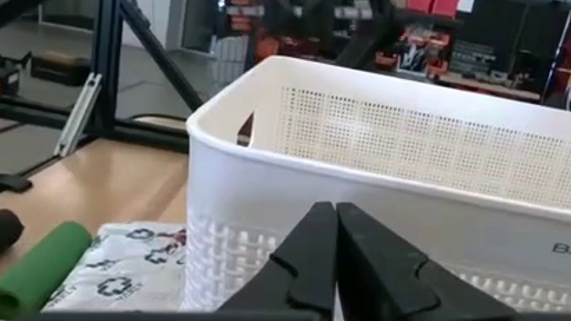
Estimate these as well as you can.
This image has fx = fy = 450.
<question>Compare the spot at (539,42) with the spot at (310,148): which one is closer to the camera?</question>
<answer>The spot at (310,148)</answer>
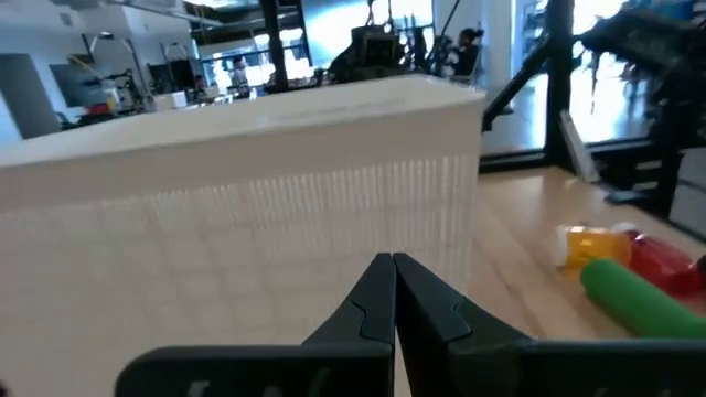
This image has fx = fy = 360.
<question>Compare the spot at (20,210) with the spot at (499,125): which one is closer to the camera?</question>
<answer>The spot at (20,210)</answer>
